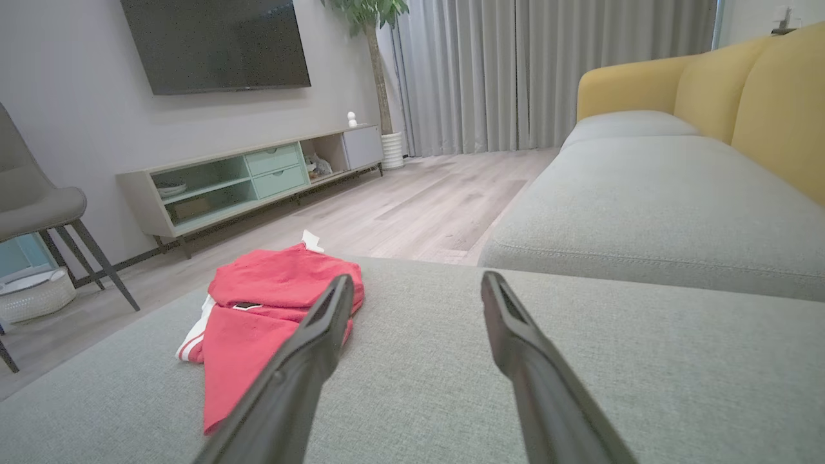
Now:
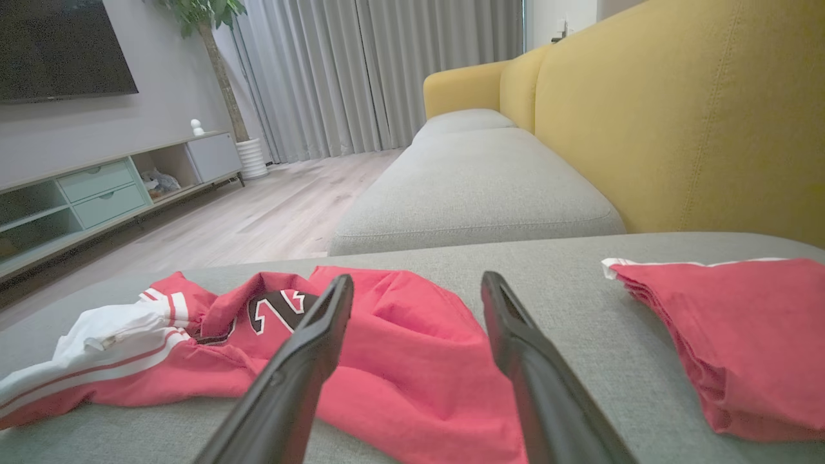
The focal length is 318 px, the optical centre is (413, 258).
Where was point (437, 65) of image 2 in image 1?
[597, 61]
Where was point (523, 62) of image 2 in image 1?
[721, 57]
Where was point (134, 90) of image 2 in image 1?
[308, 84]
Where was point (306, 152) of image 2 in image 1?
[440, 147]
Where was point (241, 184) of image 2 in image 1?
[380, 174]
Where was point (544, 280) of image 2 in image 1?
out of view
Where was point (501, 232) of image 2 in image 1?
[718, 274]
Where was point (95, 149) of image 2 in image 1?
[273, 133]
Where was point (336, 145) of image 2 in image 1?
[471, 143]
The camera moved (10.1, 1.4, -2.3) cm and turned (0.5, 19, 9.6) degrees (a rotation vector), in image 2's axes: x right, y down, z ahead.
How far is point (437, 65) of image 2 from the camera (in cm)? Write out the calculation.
In image 1: (597, 61)
Lens distortion: small
With the camera's turn undone = (597, 61) rotated by (-0.5, -19, -9.6) degrees = (445, 68)
Disparity in x = 445 - 437 = 8 px, too small to triangulate
Depth by eye ~ 317.5 cm
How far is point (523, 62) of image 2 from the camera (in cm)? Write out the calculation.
In image 1: (721, 57)
Lens distortion: too large to triangulate
Depth by eye ~ 165.2 cm
